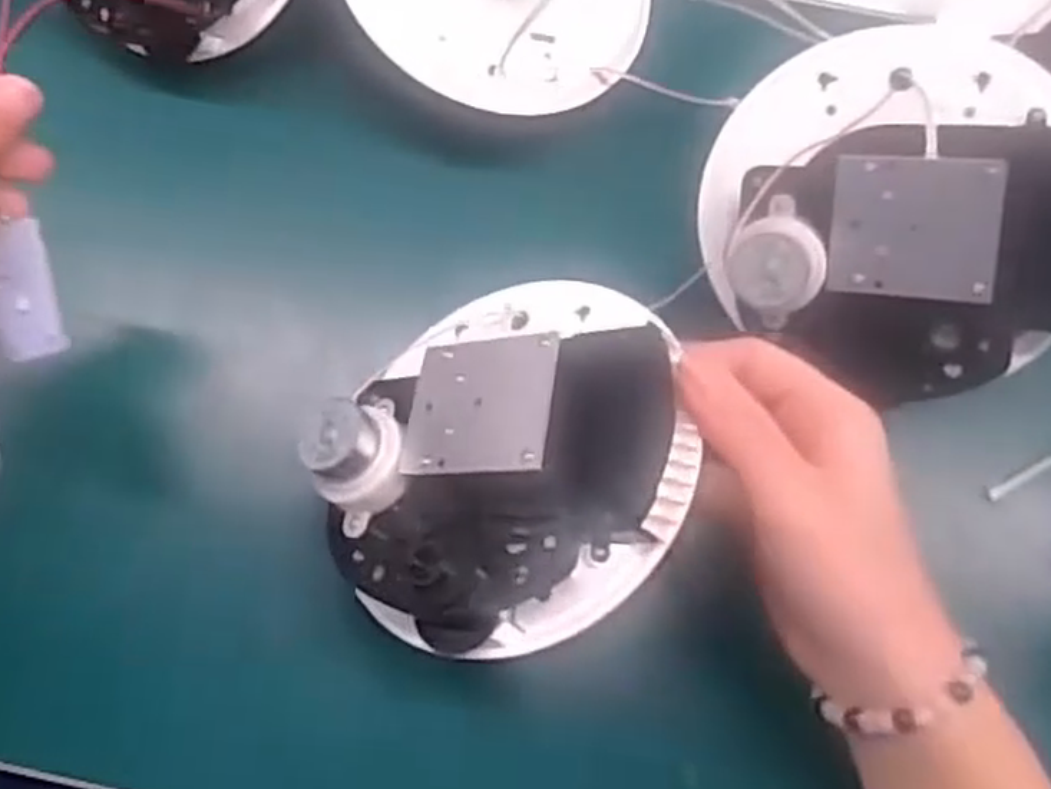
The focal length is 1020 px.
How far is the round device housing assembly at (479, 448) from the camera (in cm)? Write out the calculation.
Endpoints: (301, 455), (703, 455)
Real size ≈ 12.1 cm
Size in pixels = 703 - 301 = 402 px
Depth = focal length × real size / size in pixels = 1020 × 12.1 / 402 = 30.7 cm
